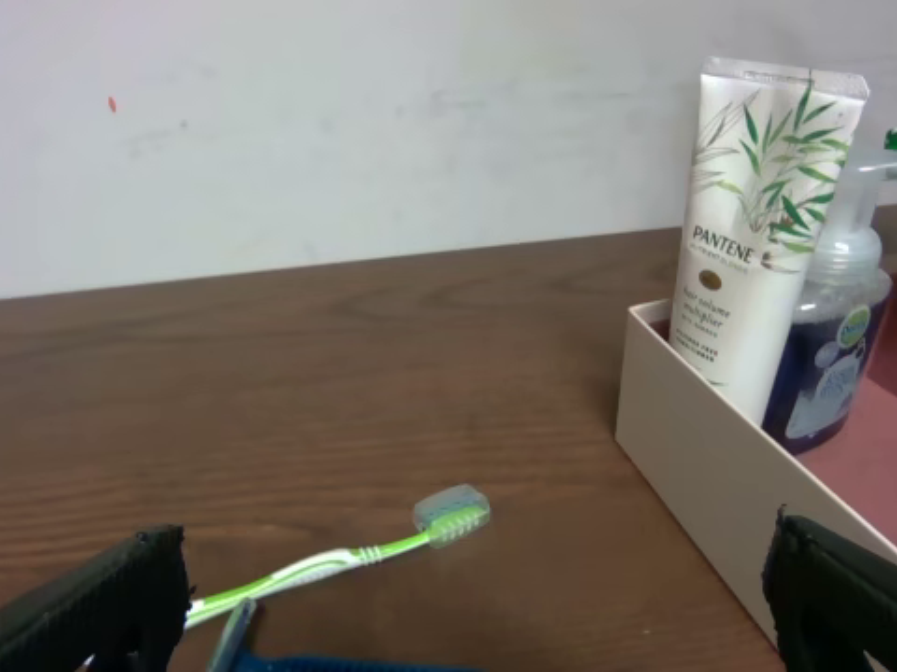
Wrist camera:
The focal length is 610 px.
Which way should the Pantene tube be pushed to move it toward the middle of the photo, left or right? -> left
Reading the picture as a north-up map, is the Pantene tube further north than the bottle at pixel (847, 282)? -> yes
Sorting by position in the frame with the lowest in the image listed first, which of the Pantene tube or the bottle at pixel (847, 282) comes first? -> the bottle
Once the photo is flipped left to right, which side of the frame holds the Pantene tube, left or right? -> left
